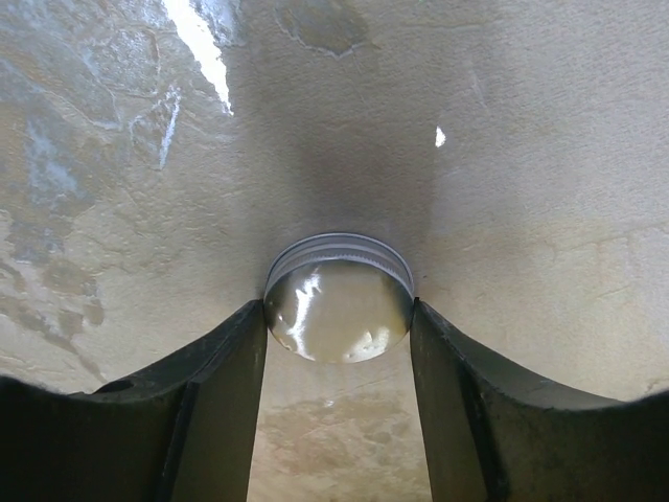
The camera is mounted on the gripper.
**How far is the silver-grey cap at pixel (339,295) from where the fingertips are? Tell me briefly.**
Right now, the silver-grey cap at pixel (339,295) is 12mm from the gripper tips.

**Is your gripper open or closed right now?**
Partly closed, gripping an object

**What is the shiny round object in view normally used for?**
It is normally used to close a jar or similar container.

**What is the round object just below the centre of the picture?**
A shiny silver metal lid

